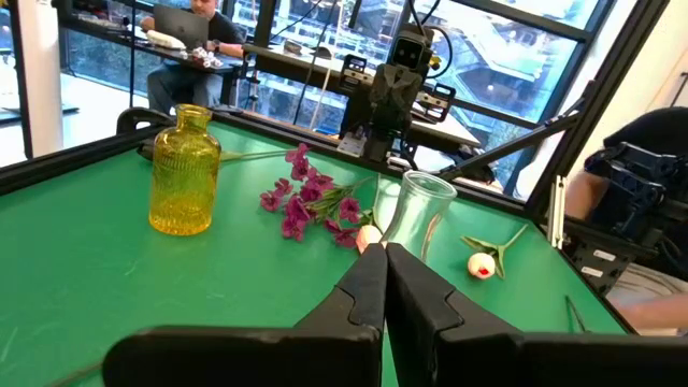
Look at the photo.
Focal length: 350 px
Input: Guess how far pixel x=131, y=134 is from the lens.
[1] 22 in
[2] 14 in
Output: [1]
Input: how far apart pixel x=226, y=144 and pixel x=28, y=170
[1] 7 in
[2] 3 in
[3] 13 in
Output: [3]
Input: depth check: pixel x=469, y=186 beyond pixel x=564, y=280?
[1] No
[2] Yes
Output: [2]
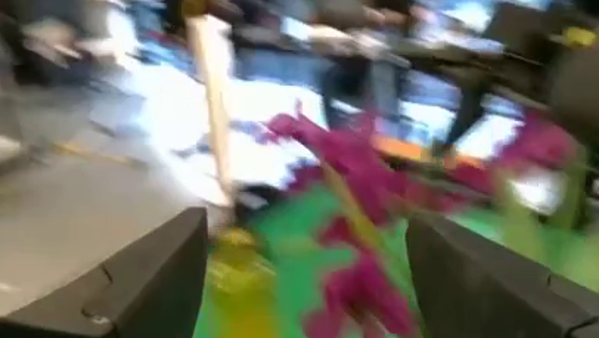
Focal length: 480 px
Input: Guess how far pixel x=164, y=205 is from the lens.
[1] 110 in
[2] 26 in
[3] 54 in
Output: [1]
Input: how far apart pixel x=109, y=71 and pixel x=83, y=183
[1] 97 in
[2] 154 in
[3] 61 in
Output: [3]
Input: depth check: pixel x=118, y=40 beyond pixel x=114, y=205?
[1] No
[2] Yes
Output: [2]
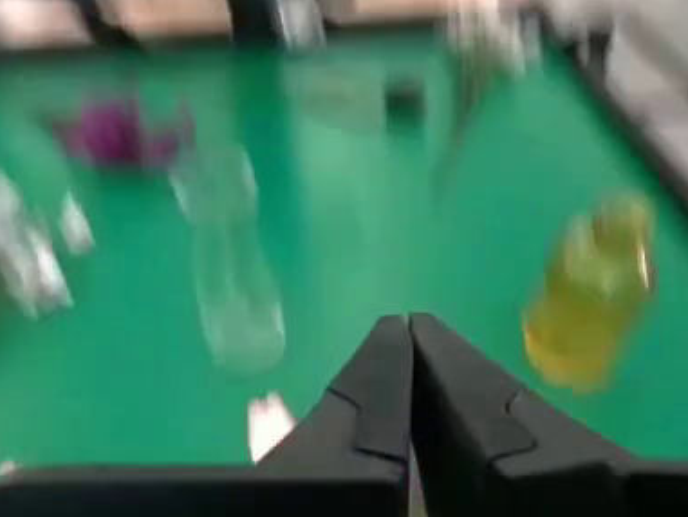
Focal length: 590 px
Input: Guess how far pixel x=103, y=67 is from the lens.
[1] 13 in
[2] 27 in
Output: [2]
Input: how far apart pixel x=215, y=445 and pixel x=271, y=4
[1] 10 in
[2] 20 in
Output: [2]
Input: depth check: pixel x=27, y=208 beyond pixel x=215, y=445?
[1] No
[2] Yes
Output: [2]
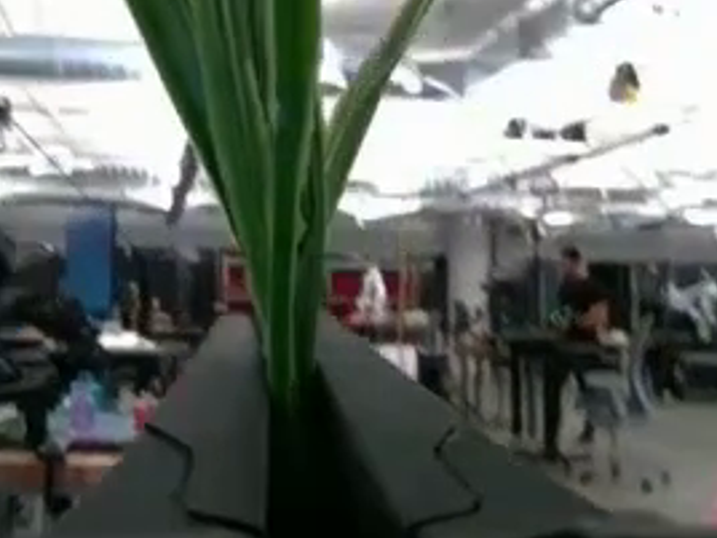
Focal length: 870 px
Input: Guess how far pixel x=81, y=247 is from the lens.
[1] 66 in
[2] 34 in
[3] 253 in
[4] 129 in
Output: [4]
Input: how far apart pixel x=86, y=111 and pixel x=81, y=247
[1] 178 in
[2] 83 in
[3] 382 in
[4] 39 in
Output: [2]
